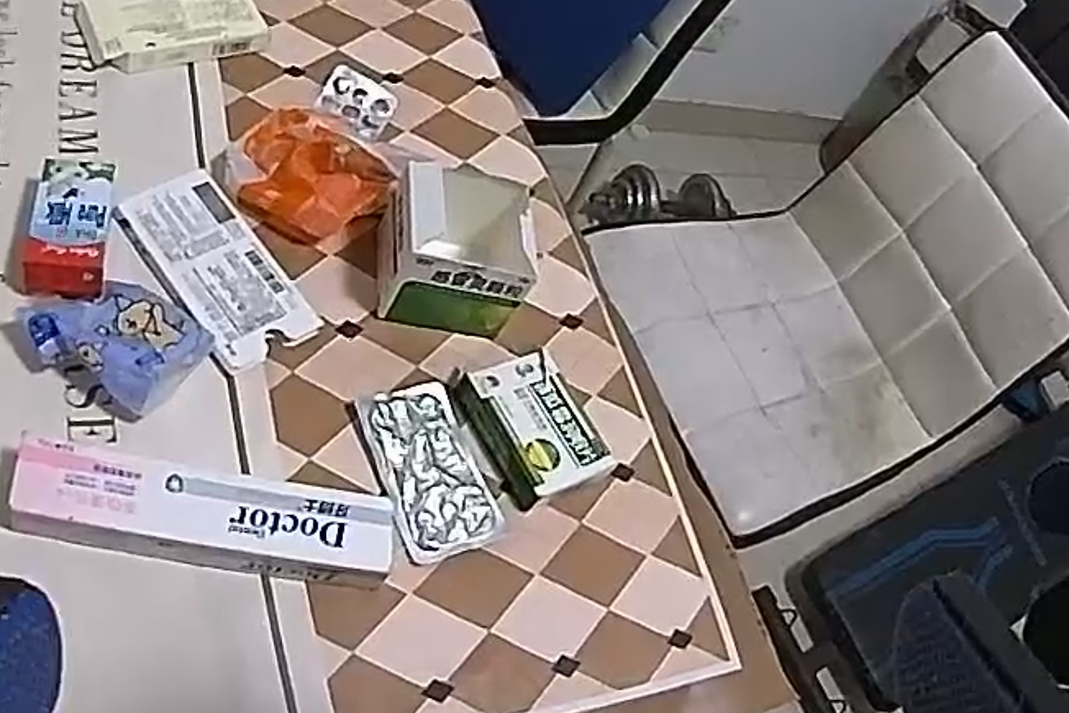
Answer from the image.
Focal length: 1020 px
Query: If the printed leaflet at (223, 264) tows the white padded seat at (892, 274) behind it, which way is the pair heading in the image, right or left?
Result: left
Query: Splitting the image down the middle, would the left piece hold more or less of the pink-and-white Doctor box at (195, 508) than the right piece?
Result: more
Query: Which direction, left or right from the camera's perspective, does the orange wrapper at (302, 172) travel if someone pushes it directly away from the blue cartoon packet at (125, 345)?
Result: right
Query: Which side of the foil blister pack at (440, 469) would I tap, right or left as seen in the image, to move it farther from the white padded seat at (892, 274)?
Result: right
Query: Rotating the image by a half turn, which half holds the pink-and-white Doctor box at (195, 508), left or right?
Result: right
